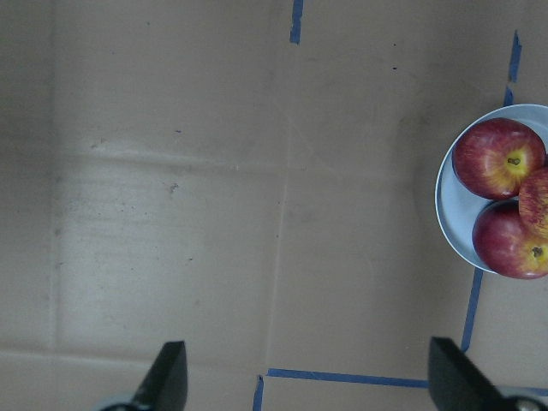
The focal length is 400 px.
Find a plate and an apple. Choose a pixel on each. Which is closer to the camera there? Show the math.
Plate: pixel (459, 207), depth: about 44.1 cm
Apple: pixel (499, 150), depth: about 36.7 cm
Depths: 36.7 < 44.1
Closer to the camera: apple
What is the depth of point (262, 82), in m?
0.420
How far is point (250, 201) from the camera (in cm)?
43.9
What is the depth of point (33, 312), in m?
0.451
